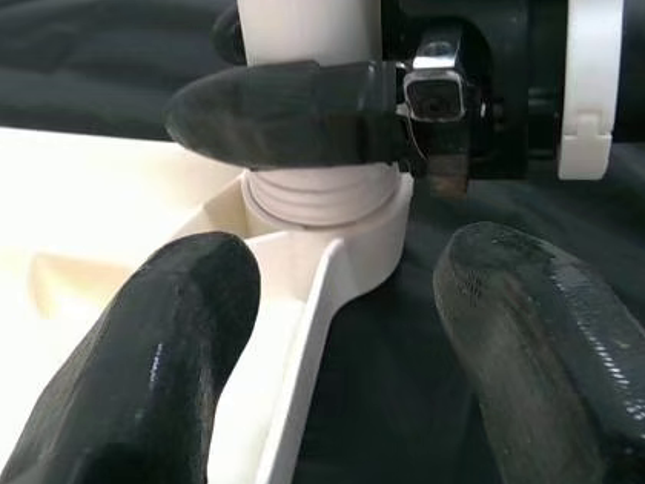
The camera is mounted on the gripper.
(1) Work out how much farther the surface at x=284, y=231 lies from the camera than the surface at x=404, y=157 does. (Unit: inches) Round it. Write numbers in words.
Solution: two inches
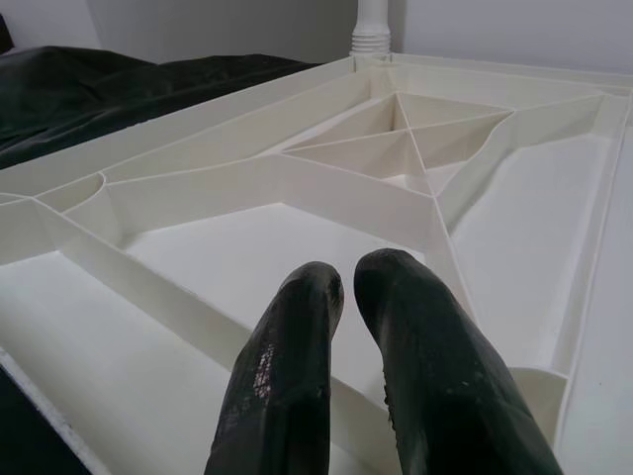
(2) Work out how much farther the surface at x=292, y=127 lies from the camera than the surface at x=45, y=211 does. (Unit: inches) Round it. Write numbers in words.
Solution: six inches
